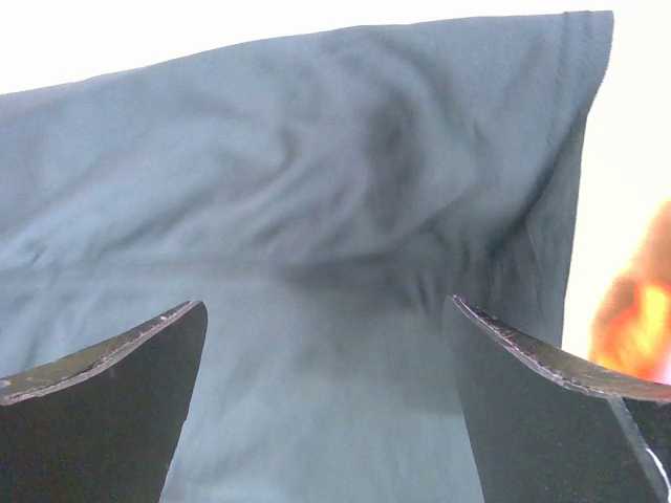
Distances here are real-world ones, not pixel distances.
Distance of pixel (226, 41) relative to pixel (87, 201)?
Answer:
Approximately 113 millimetres.
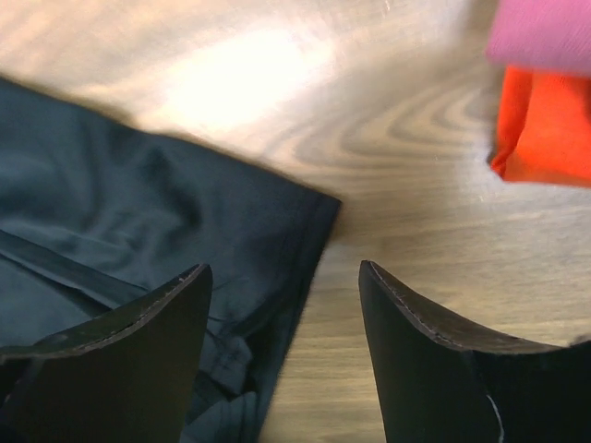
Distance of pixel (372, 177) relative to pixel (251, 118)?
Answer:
Approximately 56 millimetres.
